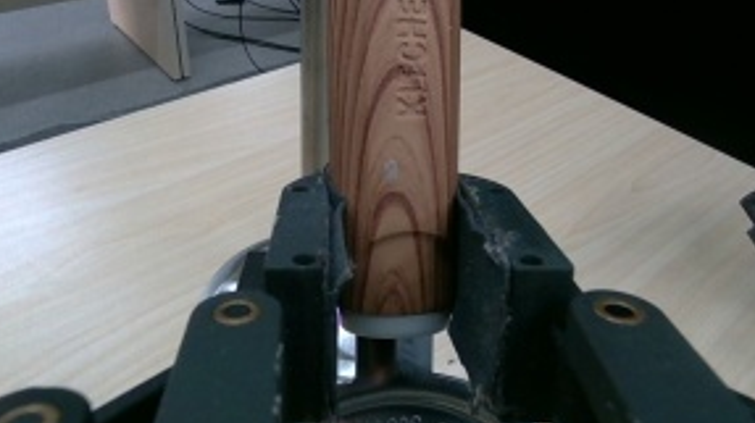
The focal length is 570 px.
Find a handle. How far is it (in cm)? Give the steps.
Pixel: (395, 88)
Edge pixels: (330, 102), (459, 102)
Size in pixels = 459 - 330 = 129 px
True size: about 2.4 cm
Depth = focal length * true size / size in pixels = 570 * 2.4 / 129 = 10.6 cm
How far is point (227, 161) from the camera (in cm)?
49.1
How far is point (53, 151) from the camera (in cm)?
48.5
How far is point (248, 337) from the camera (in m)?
0.07
